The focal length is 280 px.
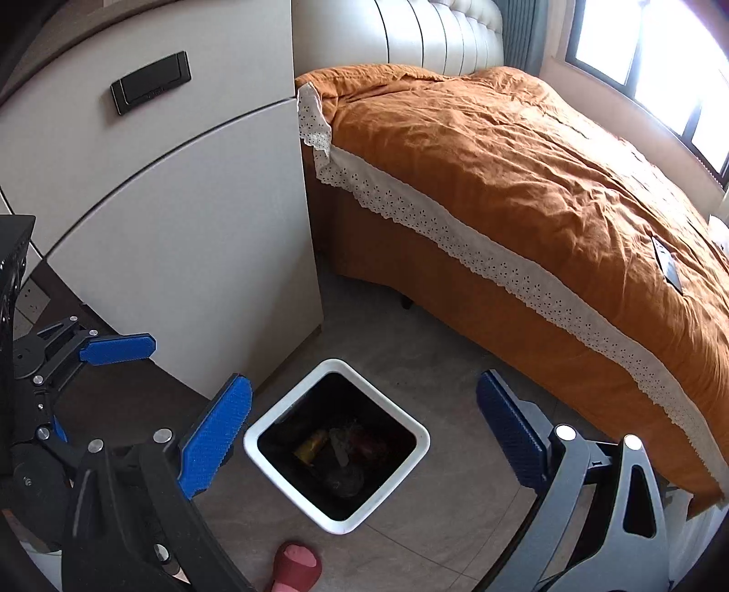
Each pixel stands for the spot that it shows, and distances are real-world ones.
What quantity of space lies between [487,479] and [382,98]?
92.2cm

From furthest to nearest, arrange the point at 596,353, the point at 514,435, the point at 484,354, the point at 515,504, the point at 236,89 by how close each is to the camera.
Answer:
the point at 484,354
the point at 515,504
the point at 596,353
the point at 236,89
the point at 514,435

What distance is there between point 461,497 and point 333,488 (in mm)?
318

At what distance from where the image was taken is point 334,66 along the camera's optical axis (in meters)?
0.429

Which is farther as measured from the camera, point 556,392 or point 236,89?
point 556,392

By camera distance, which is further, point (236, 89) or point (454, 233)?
point (454, 233)

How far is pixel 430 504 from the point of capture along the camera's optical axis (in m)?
0.522

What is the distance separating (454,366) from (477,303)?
26.4cm

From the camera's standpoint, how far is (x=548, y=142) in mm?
479

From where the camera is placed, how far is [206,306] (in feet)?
1.083

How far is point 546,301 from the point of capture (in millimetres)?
390

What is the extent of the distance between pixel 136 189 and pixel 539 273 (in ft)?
1.688

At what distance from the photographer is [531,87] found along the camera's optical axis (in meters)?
0.811

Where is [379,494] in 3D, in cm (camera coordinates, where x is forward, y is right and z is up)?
(30.5, 2.0, -25.2)

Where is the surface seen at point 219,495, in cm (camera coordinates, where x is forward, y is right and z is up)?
(49.3, -35.2, -47.0)

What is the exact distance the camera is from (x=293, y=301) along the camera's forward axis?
0.514m

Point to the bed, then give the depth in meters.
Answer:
(524, 191), 0.349 meters

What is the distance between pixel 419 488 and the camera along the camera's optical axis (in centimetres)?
54.5
